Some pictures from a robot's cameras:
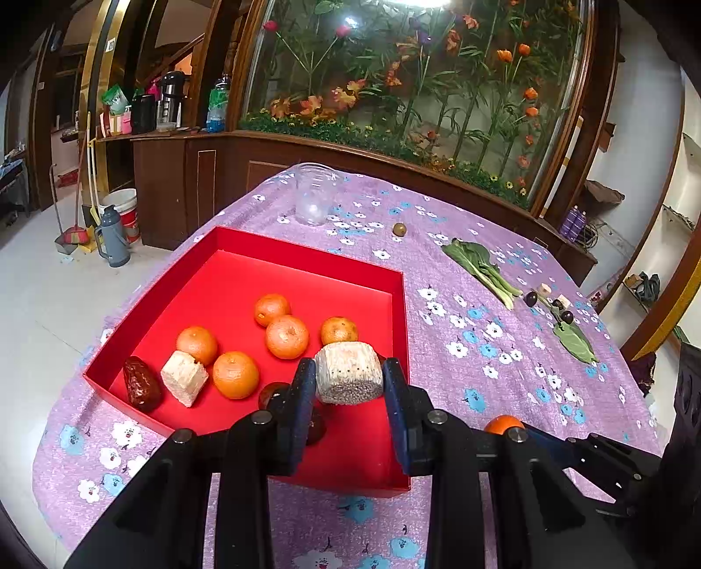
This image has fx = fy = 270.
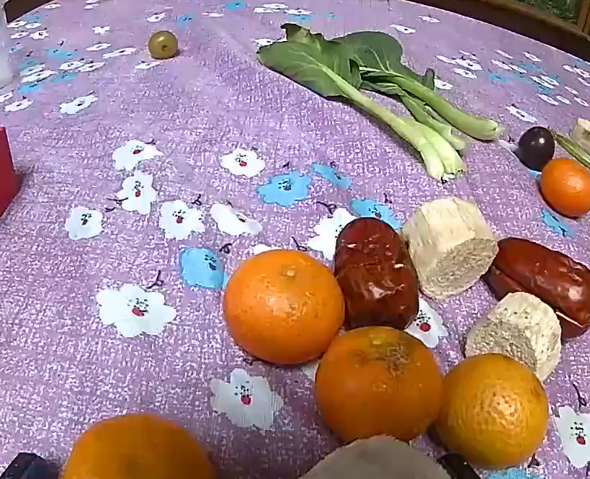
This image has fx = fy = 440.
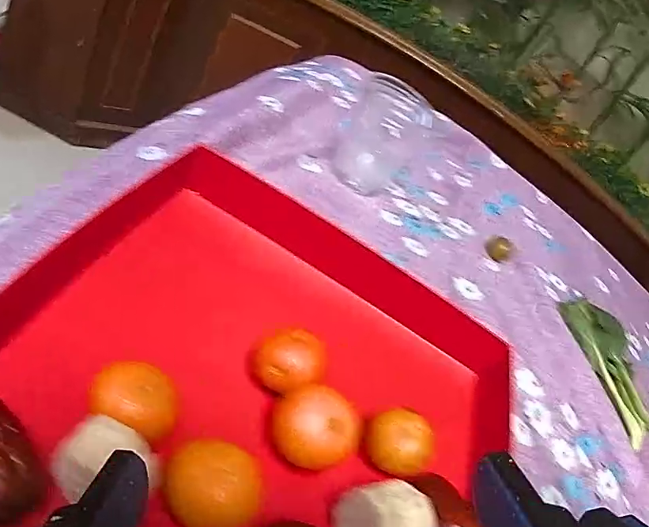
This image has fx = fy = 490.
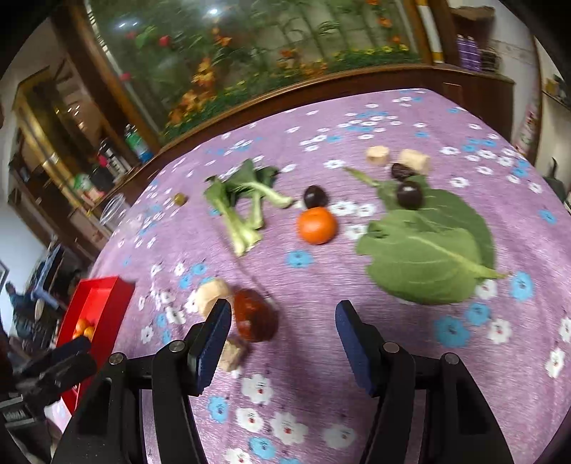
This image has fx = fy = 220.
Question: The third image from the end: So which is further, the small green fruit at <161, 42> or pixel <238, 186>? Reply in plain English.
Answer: Between the small green fruit at <161, 42> and pixel <238, 186>, the object deeper in the scene is the small green fruit at <161, 42>.

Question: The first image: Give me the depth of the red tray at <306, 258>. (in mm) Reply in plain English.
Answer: The depth of the red tray at <306, 258> is 310 mm.

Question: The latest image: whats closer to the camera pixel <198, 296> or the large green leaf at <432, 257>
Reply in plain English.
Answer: From the camera's viewpoint, the closer of pixel <198, 296> and the large green leaf at <432, 257> is the large green leaf at <432, 257>.

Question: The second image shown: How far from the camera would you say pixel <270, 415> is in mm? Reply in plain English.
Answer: The distance between the lens and pixel <270, 415> is 116 mm.

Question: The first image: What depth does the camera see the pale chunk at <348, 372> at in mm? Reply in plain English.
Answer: The photo places the pale chunk at <348, 372> at a depth of 107 mm.

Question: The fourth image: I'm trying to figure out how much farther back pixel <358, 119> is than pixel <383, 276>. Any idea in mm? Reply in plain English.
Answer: From the viewpoint, pixel <358, 119> is farther than pixel <383, 276> by approximately 194 mm.

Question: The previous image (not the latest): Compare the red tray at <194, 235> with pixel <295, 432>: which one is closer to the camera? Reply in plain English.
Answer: Between pixel <295, 432> and the red tray at <194, 235>, the nearer to the camera turns out to be pixel <295, 432>.

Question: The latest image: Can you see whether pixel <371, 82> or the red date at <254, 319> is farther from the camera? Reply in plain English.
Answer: Checking pixel <371, 82> against the red date at <254, 319>, the farther from the camera turns out to be pixel <371, 82>.

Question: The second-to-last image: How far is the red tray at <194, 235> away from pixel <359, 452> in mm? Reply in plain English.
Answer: The segment joining the red tray at <194, 235> and pixel <359, 452> has a length of 150 mm.

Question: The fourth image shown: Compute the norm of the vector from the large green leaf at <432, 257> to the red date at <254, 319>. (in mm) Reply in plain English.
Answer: Measured point to point, the large green leaf at <432, 257> and the red date at <254, 319> are 137 mm apart.

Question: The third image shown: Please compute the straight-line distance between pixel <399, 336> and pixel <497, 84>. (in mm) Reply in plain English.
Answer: A string stretched from pixel <399, 336> to pixel <497, 84> would measure 1224 mm.

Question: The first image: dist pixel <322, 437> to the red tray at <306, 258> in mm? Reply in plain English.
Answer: The vector from pixel <322, 437> to the red tray at <306, 258> has a length of 201 mm.

